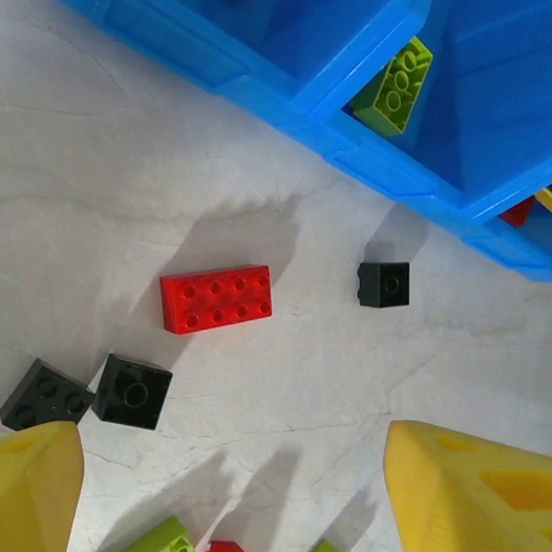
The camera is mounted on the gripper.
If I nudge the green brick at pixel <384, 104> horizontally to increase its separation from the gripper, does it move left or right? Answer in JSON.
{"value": "right"}
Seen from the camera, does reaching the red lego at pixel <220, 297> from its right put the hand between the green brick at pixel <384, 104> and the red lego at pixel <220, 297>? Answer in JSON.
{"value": "yes"}
